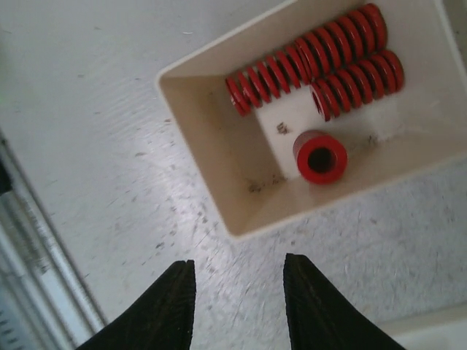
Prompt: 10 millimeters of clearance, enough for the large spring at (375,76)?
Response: no

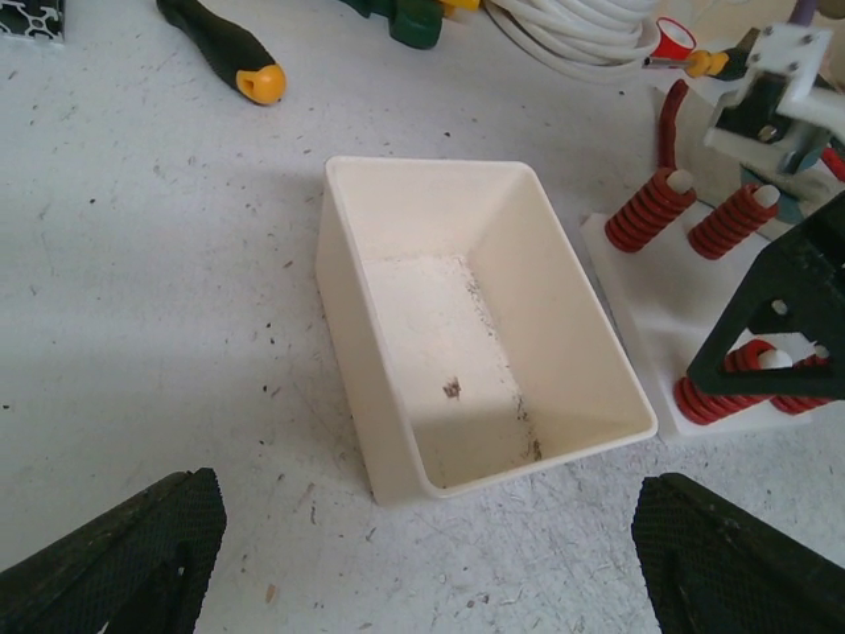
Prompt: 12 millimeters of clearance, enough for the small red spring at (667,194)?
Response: no

